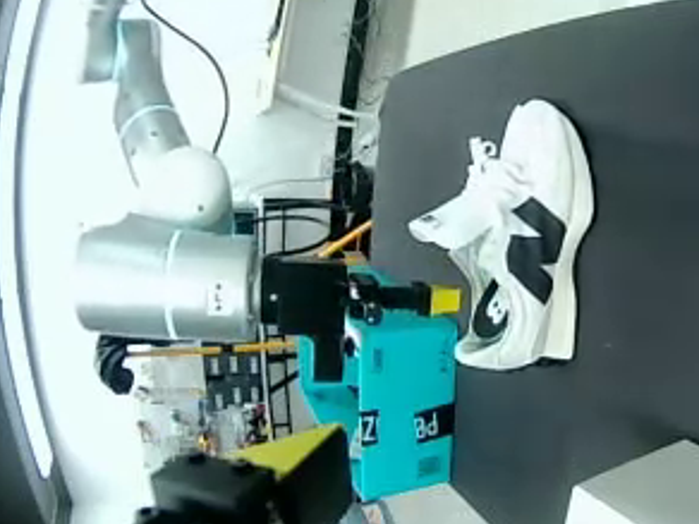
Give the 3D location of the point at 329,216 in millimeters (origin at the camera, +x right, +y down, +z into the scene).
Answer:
(-152, -322, 3645)

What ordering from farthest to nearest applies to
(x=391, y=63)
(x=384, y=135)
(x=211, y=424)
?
(x=211, y=424) → (x=391, y=63) → (x=384, y=135)

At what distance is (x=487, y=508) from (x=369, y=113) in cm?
296.3

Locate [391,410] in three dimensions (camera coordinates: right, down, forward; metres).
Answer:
(0.053, 0.215, 0.717)

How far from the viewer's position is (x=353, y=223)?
11.249 feet

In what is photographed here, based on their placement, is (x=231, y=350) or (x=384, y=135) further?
(x=231, y=350)

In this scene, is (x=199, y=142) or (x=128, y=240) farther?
(x=199, y=142)

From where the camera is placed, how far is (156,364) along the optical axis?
119.95 inches

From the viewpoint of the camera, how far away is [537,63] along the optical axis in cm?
54.2

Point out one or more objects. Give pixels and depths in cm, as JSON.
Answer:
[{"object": "shoe", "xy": [520, 235], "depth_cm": 46.7}]

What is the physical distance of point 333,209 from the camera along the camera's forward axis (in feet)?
11.682

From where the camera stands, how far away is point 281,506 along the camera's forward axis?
0.089 metres

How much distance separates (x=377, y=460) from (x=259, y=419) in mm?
2919

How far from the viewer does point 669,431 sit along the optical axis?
0.370 meters

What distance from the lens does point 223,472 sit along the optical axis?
89 millimetres

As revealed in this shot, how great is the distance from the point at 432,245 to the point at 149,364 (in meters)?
2.884

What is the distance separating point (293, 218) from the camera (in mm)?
3527

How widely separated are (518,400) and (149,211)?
18.97 inches
